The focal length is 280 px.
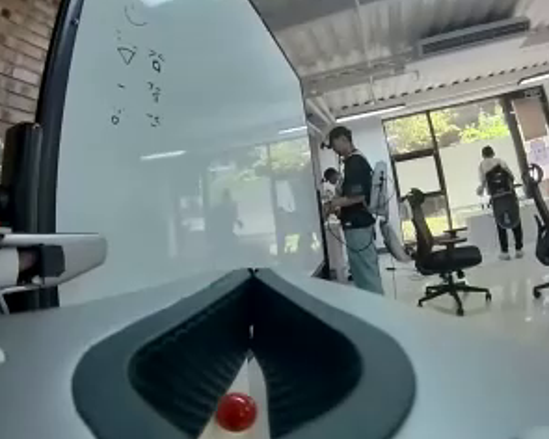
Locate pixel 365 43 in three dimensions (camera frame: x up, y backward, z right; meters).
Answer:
(1.652, -2.303, 0.925)

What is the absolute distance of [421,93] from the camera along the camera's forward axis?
131.10 inches

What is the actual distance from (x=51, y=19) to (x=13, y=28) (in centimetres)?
17.8

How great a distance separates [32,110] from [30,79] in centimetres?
12.3

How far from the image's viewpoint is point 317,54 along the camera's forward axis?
254.3 centimetres

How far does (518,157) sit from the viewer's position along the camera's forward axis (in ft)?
10.151

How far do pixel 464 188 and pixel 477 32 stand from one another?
6.545ft

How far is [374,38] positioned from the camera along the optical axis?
7.495 feet

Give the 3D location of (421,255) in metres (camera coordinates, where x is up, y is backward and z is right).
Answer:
(-0.318, -2.118, 1.124)

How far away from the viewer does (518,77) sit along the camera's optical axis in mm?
2865

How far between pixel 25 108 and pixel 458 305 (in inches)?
113.55

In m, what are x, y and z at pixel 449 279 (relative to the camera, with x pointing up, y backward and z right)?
(-0.554, -2.201, 1.419)

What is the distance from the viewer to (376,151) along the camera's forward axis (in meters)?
3.548

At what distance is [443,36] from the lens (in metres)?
2.106

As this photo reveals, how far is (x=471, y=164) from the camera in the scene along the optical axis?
3.293 meters

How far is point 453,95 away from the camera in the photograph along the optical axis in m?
3.220
